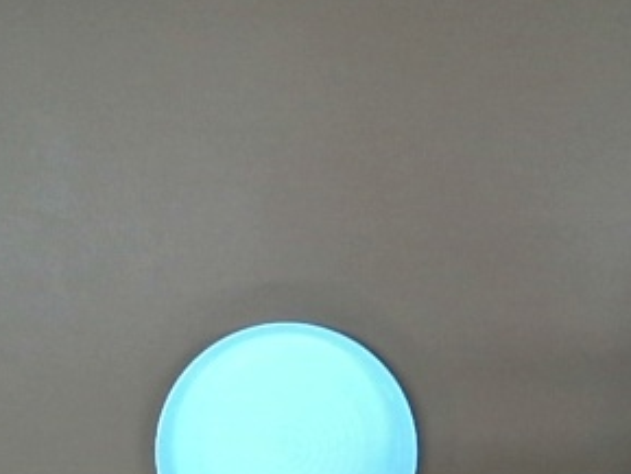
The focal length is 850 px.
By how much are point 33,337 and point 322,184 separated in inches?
9.25

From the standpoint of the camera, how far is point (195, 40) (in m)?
0.628

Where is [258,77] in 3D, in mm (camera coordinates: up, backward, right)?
(112, -625, -39)

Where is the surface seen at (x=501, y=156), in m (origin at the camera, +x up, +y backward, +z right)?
(0.058, -0.618, 0.135)

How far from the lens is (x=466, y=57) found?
0.623 meters

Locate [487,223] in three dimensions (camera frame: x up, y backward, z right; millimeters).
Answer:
(9, -616, 126)

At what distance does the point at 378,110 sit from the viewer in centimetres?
62.2

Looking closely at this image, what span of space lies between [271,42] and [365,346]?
0.227 m

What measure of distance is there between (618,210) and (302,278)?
0.237 meters

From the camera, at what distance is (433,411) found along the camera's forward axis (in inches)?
23.94

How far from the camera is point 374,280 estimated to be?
61.5 centimetres

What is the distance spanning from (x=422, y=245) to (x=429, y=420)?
0.128 meters

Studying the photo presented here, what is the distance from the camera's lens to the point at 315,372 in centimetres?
60.6

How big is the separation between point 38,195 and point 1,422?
16.6cm

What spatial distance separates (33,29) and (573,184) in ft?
1.315

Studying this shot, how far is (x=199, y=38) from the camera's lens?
62.8 centimetres

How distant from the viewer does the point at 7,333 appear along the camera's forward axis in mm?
618

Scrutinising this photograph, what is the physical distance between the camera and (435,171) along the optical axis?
2.030 feet
